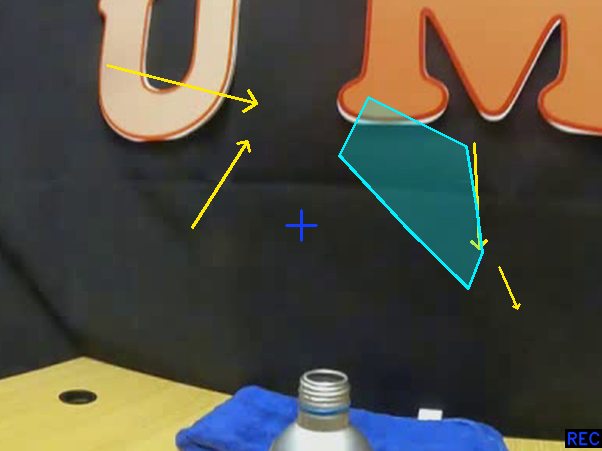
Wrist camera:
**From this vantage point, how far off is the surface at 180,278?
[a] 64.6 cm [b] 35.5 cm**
[a]

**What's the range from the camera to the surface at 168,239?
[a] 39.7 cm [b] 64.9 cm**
[b]

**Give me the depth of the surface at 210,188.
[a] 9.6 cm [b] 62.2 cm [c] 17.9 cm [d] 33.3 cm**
[b]

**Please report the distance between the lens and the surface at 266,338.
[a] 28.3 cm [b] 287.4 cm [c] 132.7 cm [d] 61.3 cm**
[d]

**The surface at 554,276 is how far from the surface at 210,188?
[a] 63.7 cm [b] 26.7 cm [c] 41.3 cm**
[c]

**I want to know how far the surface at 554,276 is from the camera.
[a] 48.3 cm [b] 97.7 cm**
[a]

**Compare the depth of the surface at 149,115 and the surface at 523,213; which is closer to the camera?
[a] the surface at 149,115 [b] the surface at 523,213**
[b]

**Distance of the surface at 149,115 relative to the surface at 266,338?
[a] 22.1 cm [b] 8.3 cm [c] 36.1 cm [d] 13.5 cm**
[c]

